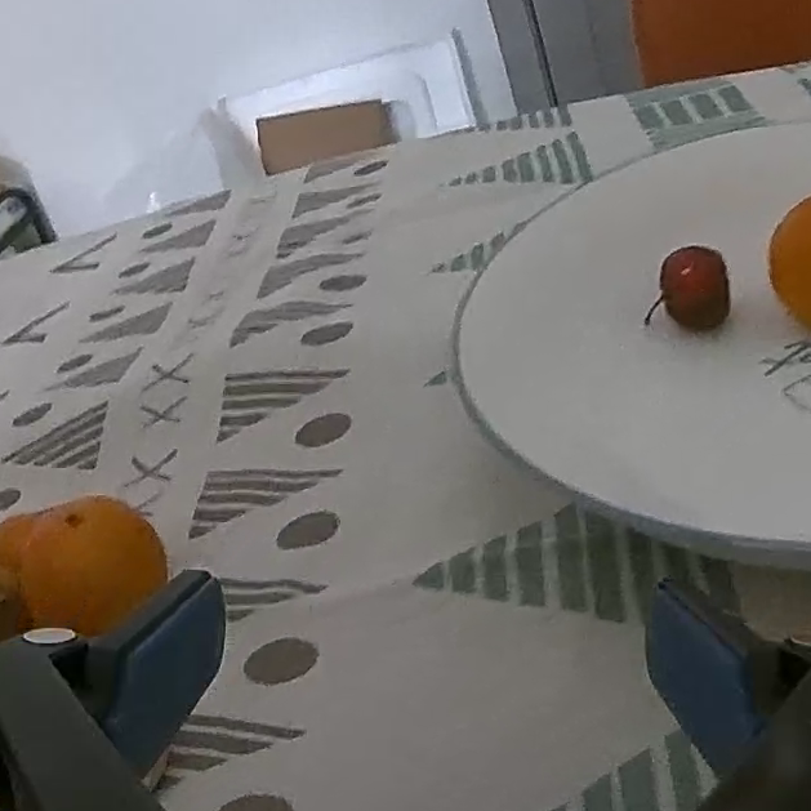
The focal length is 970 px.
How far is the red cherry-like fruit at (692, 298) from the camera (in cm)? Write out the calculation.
Physical size ≈ 2.6 cm
Edge pixels: (688, 332), (700, 246)
Size in the image = √((700 − 688)² + (332 − 246)²) = 87 px
Distance = focal length × physical size / size in the image = 970 × 2.6 / 87 = 29.0 cm
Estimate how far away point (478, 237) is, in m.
0.391
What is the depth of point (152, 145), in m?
1.828
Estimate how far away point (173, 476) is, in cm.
31.1
